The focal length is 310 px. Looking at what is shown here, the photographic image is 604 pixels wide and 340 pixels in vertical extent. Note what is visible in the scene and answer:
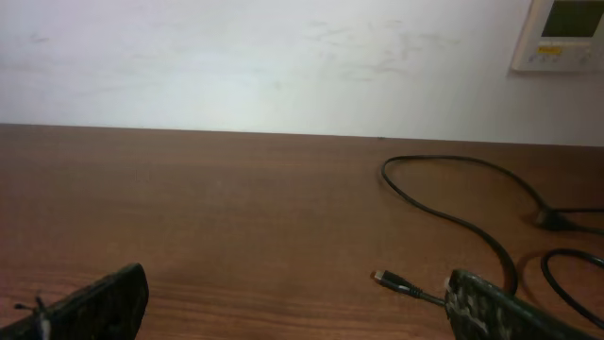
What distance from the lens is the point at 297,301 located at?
28.7cm

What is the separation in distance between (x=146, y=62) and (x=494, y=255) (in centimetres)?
64.3

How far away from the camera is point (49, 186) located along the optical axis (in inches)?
17.82

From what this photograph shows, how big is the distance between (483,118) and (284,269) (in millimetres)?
508

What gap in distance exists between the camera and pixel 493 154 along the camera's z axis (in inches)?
22.27

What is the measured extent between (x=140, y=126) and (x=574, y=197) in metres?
0.784

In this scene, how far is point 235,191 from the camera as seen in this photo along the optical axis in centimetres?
44.9

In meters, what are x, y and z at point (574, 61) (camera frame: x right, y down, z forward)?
(0.474, -0.186, 0.524)

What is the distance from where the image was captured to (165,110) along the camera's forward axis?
63.2 cm

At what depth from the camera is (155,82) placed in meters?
0.604

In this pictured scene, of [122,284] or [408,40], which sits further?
[408,40]

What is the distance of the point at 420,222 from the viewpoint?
391mm

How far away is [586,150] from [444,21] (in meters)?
0.384

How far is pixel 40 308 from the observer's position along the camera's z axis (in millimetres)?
277

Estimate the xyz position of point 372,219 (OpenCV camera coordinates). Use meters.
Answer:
(0.094, 0.065, 0.396)

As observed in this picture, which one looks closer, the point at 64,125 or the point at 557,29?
the point at 557,29

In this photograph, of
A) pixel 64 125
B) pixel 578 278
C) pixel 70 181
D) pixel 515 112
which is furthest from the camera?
pixel 64 125

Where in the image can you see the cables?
(453, 219)
